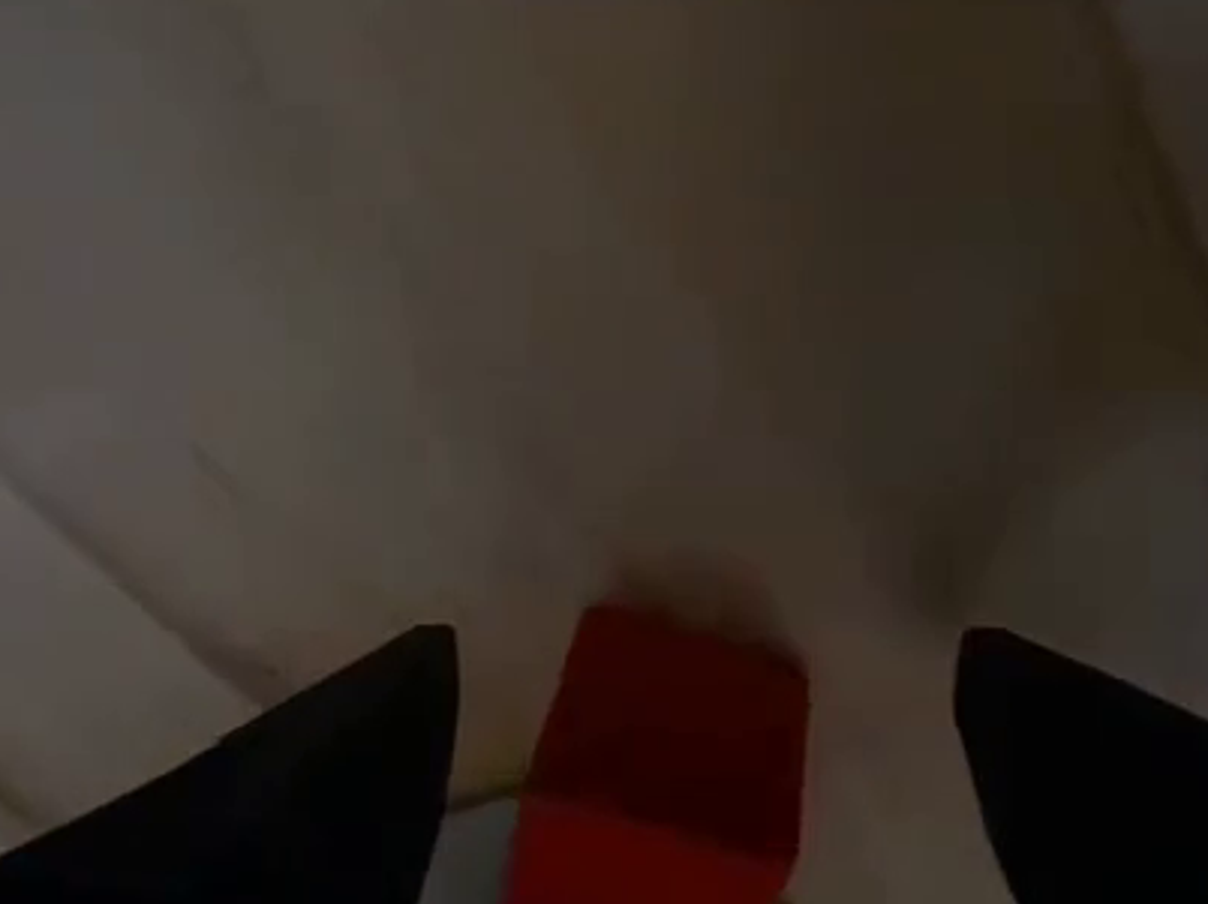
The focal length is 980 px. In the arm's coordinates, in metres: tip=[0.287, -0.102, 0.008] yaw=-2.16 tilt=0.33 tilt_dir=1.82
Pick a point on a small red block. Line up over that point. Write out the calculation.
Small red block: pixel (662, 785)
Going straight down, the gripper lands at: (735, 600)
Offset right in the picture ≈ -0.004 m
Offset up in the picture ≈ -0.006 m
Picture right, in the arm's axes = (cos(yaw), sin(yaw)) = (cos(-2.16), sin(-2.16)) = (-0.556, -0.831)
Picture up, in the arm's axes = (-sin(yaw), cos(yaw)) = (0.831, -0.556)
Move = offset right * picture right + offset up * picture up = -0.004 * (-0.556, -0.831) + (-0.006) * (0.831, -0.556) = (-0.003, 0.007) m
New position = tip + move = (0.287, -0.102) + (-0.003, 0.007) = (0.284, -0.095) m
Length of the move = sqrt((-0.003)^2 + 0.007^2) = 0.008 m
Lined up to begin with (within 0.02 m)? 0.008 < 0.02, so yes
